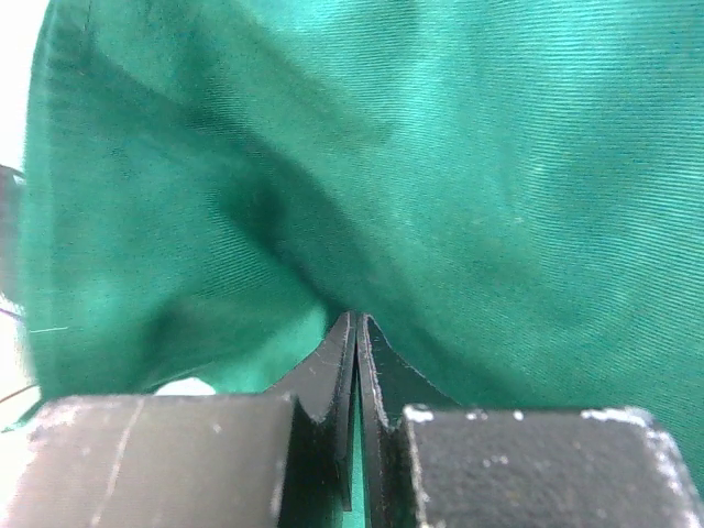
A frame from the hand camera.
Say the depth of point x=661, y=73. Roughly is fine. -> 77 mm
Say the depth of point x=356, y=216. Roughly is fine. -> 143 mm
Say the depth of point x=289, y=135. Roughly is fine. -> 144 mm
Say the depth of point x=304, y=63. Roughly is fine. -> 127 mm
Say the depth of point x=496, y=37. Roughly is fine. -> 95 mm
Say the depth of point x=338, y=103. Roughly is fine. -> 129 mm
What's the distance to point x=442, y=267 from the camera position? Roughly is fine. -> 125 mm
